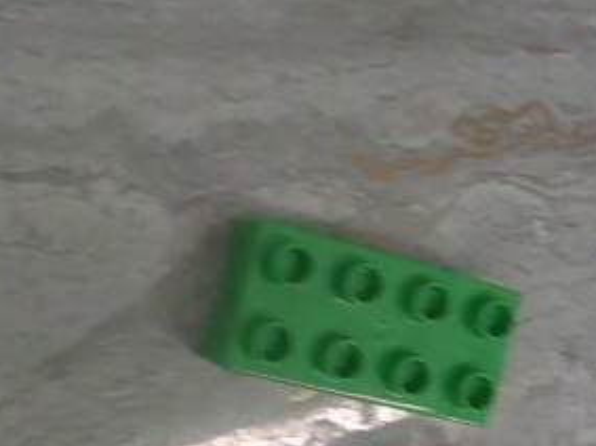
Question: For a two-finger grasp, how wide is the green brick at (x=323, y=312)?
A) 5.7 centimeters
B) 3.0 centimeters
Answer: B

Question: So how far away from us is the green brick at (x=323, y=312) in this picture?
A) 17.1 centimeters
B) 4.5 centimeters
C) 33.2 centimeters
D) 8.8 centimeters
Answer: A

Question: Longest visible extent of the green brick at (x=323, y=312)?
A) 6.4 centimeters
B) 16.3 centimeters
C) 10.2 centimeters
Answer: A

